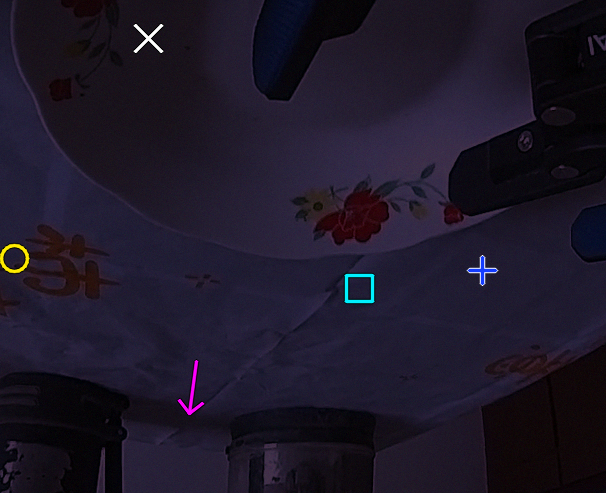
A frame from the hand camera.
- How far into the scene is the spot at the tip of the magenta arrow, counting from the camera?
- 22.7 inches
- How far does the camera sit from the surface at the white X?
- 6.3 inches
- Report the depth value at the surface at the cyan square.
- 13.8 inches
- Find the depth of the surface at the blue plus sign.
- 13.5 inches
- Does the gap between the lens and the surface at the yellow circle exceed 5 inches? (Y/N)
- Y
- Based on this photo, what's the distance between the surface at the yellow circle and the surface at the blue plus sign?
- 10.9 inches
